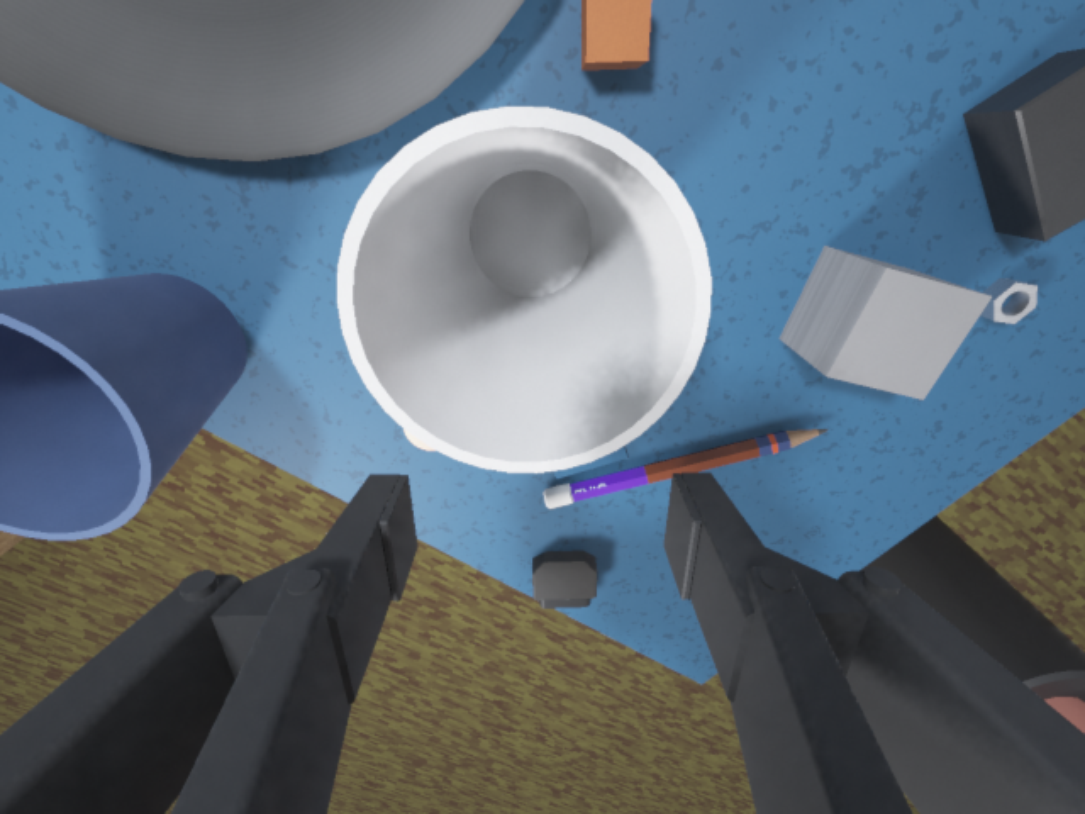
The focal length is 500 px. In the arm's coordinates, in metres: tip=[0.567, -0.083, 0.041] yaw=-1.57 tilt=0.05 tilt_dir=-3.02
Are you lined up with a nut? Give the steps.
Nut: at (1014, 306)
Going straight down, the gripper lands at: (540, 470)
Error right in the image ≈ 0.200 m
Error up in the image ≈ 0.008 m
Image right, in the arm's axes = (cos(yaw), sin(yaw)) = (cos(-1.57), sin(-1.57)) = (0.001, -1.000)
Image up, in the arm's axes = (-sin(yaw), cos(yaw)) = (1.000, 0.001)
Move = error right · image right + error up · image up = 0.200 · (0.001, -1.000) + 0.008 · (1.000, 0.001) = (0.008, -0.200) m
Target = tip + move = (0.567, -0.083) + (0.008, -0.200) = (0.575, -0.283) m
Distance to move = √(0.008² + (-0.200)²) = 0.200 m
Lined up (within 0.02 m)? 0.200 ≥ 0.02, so no
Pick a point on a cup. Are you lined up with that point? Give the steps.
Cup: at (524, 289)
Going straight down, the gripper lands at: (540, 470)
Error right in the image ≈ -0.005 m
Error up in the image ≈ 0.017 m
Image right, in the arm's axes = (cos(yaw), sin(yaw)) = (cos(-1.57), sin(-1.57)) = (0.001, -1.000)
Image up, in the arm's axes = (-sin(yaw), cos(yaw)) = (1.000, 0.001)
Move = error right · image right + error up · image up = -0.005 · (0.001, -1.000) + 0.017 · (1.000, 0.001) = (0.017, 0.005) m
Target = tip + move = (0.567, -0.083) + (0.017, 0.005) = (0.584, -0.078) m
Distance to move = √(0.017² + 0.005²) = 0.018 m
Lined up (within 0.02 m)? 0.018 < 0.02, so yes
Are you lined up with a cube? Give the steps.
Cube: at (880, 323)
Going straight down, the gripper lands at: (540, 470)
Error right in the image ≈ 0.119 m
Error up in the image ≈ 0.014 m
Image right, in the arm's axes = (cos(yaw), sin(yaw)) = (cos(-1.57), sin(-1.57)) = (0.001, -1.000)
Image up, in the arm's axes = (-sin(yaw), cos(yaw)) = (1.000, 0.001)
Move = error right · image right + error up · image up = 0.119 · (0.001, -1.000) + 0.014 · (1.000, 0.001) = (0.014, -0.119) m
Target = tip + move = (0.567, -0.083) + (0.014, -0.119) = (0.581, -0.202) m
Distance to move = √(0.014² + (-0.119)²) = 0.120 m
Lined up (within 0.02 m)? 0.120 ≥ 0.02, so no
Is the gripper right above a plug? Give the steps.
Plug: at (563, 579)
Going straight down, the gripper lands at: (540, 470)
Error right in the image ≈ 0.013 m
Error up in the image ≈ -0.136 m
Image right, in the arm's axes = (cos(yaw), sin(yaw)) = (cos(-1.57), sin(-1.57)) = (0.001, -1.000)
Image up, in the arm's axes = (-sin(yaw), cos(yaw)) = (1.000, 0.001)
Move = error right · image right + error up · image up = 0.013 · (0.001, -1.000) + (-0.136) · (1.000, 0.001) = (-0.136, -0.013) m
Target = tip + move = (0.567, -0.083) + (-0.136, -0.013) = (0.431, -0.096) m
Distance to move = √((-0.136)² + (-0.013)²) = 0.137 m
Lined up (within 0.02 m)? 0.137 ≥ 0.02, so no
